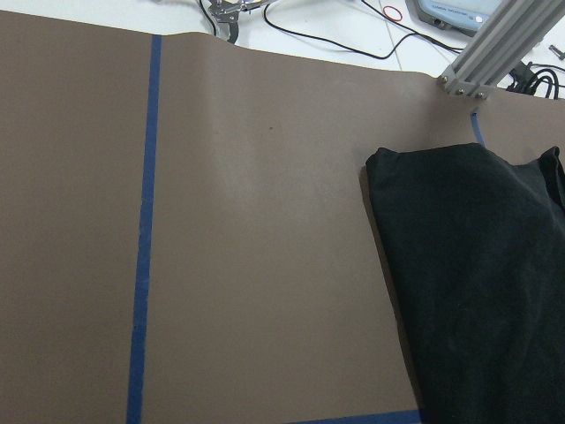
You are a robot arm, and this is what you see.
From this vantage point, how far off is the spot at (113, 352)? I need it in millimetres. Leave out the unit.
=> 295
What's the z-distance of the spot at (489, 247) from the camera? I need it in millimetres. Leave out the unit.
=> 410
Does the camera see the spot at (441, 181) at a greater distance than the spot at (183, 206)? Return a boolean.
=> true
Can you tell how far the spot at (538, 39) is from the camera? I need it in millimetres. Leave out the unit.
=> 472
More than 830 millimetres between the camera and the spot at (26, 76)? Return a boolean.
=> false
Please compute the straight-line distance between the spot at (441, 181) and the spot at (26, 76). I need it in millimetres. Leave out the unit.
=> 430
